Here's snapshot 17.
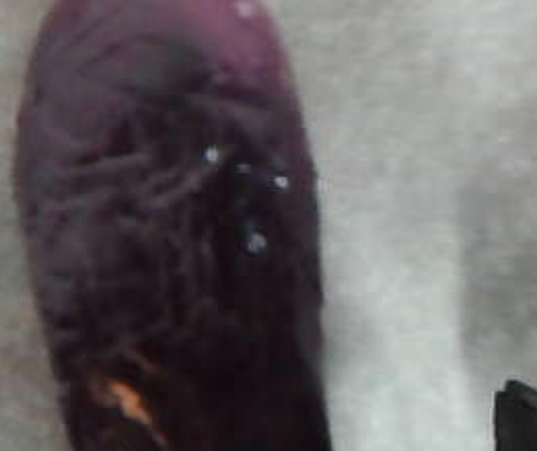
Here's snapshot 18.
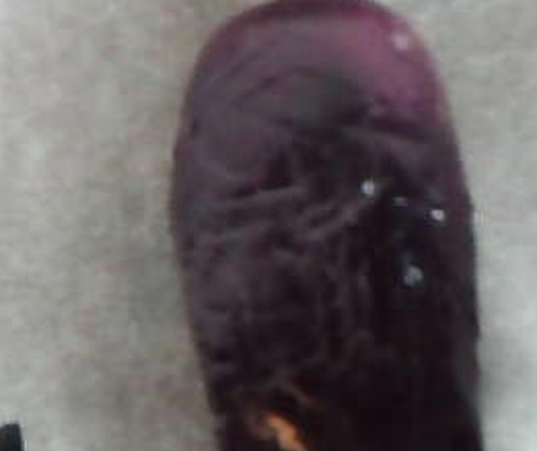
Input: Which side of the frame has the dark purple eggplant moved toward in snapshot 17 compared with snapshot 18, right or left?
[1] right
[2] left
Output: 2
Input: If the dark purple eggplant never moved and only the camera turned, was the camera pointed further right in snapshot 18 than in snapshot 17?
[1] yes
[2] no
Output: 2
